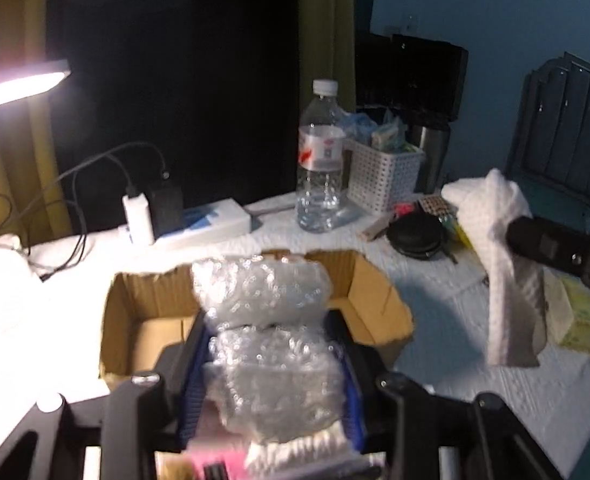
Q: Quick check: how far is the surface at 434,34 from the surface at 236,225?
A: ~2.008 m.
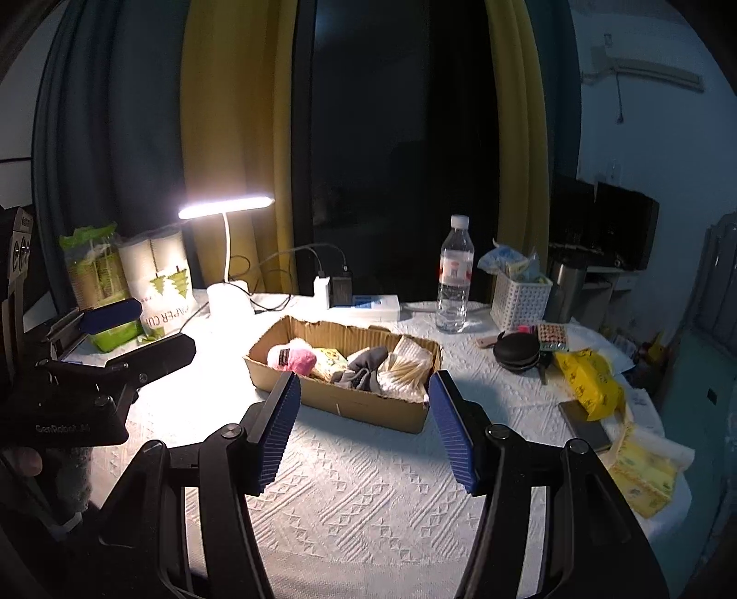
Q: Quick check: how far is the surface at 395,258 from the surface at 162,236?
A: ~0.789 m.
